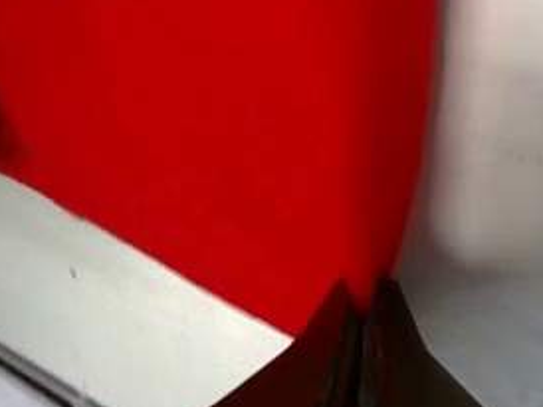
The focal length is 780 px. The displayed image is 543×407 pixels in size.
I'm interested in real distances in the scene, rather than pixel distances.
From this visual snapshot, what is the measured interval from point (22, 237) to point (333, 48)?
0.154 meters

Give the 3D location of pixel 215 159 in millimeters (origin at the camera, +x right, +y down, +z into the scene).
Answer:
(-10, -8, 156)

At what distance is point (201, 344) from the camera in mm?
210

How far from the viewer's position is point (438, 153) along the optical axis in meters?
0.122

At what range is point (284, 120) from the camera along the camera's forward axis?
0.135 meters

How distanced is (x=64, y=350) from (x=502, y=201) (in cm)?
19.5

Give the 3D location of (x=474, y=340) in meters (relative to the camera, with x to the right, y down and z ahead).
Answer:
(0.038, 0.025, 0.140)

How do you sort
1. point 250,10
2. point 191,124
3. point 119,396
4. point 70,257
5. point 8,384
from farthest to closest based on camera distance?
point 8,384
point 119,396
point 70,257
point 191,124
point 250,10

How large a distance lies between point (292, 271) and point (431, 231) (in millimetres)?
37

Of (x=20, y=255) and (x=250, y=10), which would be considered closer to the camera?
(x=250, y=10)

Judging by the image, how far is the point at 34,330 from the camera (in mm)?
282

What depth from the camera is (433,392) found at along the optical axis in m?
0.087

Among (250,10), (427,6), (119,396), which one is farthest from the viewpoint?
(119,396)

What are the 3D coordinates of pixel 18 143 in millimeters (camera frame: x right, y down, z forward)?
(-62, -15, 208)

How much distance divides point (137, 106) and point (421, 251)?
0.217 feet

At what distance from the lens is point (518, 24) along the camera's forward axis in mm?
101

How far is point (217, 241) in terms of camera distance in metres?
0.173

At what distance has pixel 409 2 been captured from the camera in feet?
0.348

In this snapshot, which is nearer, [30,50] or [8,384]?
[30,50]

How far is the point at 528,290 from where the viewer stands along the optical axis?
0.125 meters

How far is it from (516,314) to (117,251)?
11.5 cm

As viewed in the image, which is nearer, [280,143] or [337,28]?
[337,28]
